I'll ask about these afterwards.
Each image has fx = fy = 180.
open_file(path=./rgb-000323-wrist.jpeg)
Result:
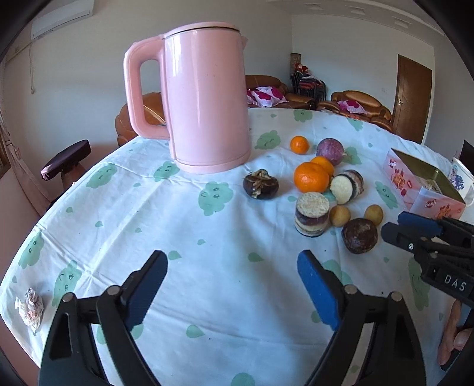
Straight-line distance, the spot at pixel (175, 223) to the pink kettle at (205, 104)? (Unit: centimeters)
roughly 16.3 centimeters
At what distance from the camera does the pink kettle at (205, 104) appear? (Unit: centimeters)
Roughly 22.1 centimeters from the viewpoint.
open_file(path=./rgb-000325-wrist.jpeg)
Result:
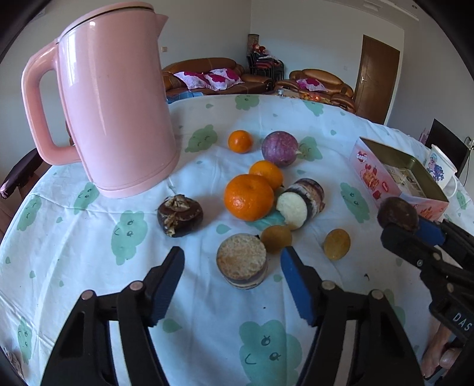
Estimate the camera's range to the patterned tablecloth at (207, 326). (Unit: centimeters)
The patterned tablecloth at (207, 326) sits about 11.0 centimeters away.
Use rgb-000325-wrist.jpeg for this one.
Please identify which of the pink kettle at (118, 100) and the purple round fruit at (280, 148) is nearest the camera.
The pink kettle is nearer the lens.
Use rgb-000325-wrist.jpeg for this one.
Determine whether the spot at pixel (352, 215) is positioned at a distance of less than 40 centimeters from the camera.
yes
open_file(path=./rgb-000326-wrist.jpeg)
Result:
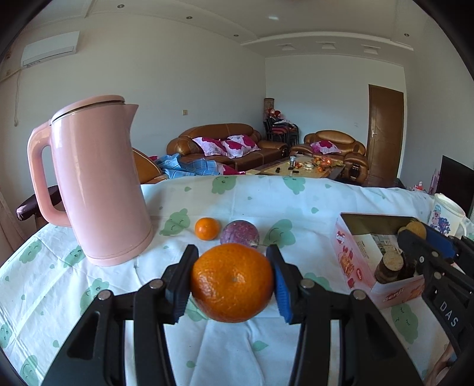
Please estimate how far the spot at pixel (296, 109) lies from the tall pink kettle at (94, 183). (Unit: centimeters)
About 456.2 centimeters, straight-line.
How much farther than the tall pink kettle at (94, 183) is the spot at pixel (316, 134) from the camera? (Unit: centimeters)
Approximately 320.5 centimeters.
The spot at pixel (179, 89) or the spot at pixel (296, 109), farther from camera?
It's the spot at pixel (296, 109).
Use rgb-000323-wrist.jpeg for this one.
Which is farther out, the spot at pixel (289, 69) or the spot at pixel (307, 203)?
I'd go with the spot at pixel (289, 69).
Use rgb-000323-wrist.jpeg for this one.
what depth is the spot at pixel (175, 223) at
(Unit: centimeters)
It's roughly 19.8 centimeters from the lens.
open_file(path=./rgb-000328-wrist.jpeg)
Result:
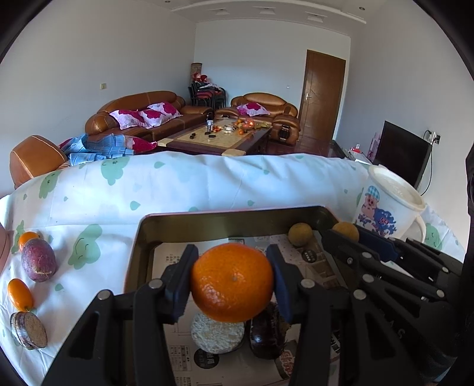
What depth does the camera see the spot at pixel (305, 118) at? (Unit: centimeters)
It's about 355.1 centimeters away.
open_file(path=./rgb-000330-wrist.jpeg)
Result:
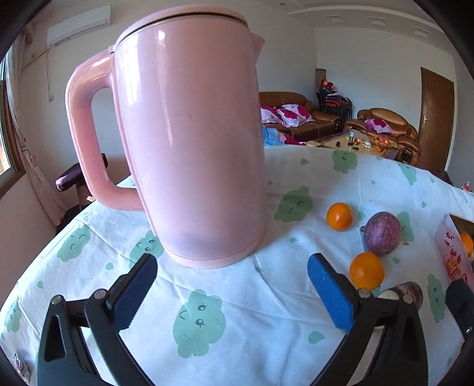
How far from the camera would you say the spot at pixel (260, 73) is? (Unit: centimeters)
It's roughly 243.7 centimeters from the lens.
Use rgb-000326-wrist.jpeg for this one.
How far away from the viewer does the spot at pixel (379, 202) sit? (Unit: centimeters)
Approximately 28.1 centimeters.
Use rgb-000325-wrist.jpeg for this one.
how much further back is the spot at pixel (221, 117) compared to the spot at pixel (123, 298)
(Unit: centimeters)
Close to 22.5 centimeters.
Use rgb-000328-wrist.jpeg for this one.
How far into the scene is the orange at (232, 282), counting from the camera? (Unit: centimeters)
I'd say 8.1 centimeters.
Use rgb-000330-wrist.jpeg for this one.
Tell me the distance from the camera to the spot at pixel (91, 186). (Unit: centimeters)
14.5 centimeters from the camera.
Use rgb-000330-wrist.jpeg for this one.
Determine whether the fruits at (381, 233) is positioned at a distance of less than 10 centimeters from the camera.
no
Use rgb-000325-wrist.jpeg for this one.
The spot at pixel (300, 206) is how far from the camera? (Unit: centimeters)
Depth: 15.7 centimeters.
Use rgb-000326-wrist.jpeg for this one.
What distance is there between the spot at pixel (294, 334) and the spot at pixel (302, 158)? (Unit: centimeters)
About 231.4 centimeters, straight-line.
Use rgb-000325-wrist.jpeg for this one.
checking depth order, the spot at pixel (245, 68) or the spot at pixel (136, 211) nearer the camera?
The spot at pixel (136, 211) is the nearer one.
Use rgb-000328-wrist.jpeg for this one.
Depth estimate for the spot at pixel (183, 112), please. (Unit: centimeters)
Around 290.9 centimeters.
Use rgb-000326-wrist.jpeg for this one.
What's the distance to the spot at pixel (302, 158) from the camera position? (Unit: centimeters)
216.3 centimeters.
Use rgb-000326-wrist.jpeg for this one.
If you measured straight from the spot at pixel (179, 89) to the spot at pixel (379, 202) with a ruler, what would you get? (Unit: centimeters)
Looks like 293.4 centimeters.
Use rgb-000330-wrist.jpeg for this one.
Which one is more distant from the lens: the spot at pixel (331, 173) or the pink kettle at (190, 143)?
The farther one is the spot at pixel (331, 173).
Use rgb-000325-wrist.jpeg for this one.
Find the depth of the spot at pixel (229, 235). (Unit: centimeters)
Somewhere near 16.7 centimeters.
